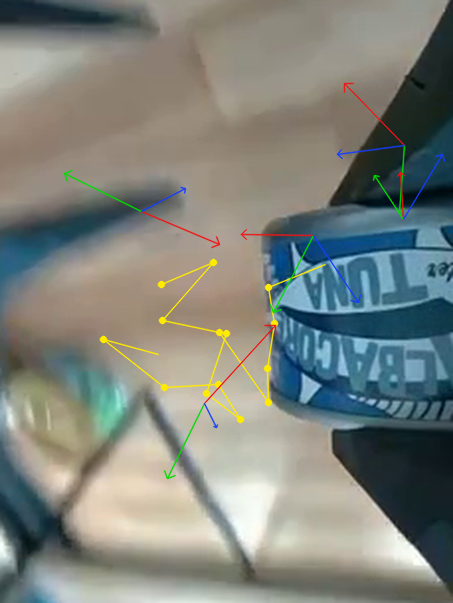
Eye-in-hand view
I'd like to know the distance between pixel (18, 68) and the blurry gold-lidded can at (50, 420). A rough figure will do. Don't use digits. twenty-three centimetres
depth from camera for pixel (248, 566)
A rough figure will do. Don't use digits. fifty-two centimetres
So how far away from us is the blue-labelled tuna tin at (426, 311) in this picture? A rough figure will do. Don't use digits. eight centimetres
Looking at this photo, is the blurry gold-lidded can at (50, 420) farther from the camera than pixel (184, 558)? no
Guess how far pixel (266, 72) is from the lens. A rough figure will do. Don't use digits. twenty-nine centimetres
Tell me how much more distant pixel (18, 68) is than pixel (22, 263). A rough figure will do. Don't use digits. fifteen centimetres
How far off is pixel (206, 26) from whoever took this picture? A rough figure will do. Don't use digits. twenty-nine centimetres
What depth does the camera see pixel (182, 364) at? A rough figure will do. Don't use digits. forty-one centimetres
